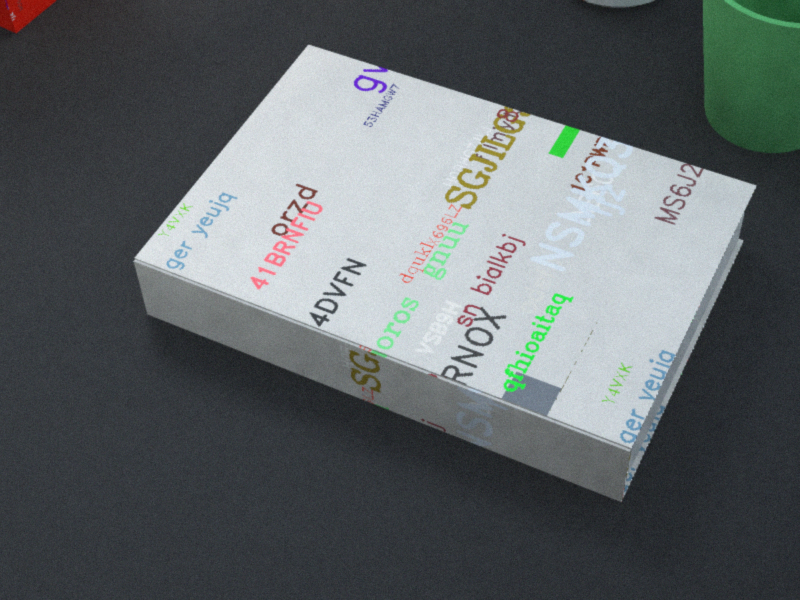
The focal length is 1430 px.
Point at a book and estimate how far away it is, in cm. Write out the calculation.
Pixel: (453, 263)
Edges: (217, 157), (693, 345)
Size in the image = sqrt((693 - 217)^2 + (345 - 157)^2) = 512 px
Actual size: about 21.3 cm
Distance from the camera = focal length * actual size / size in the image = 1430 * 21.3 / 512 = 59.5 cm
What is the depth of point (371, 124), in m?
0.619
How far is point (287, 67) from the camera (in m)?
0.696
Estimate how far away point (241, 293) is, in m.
0.560
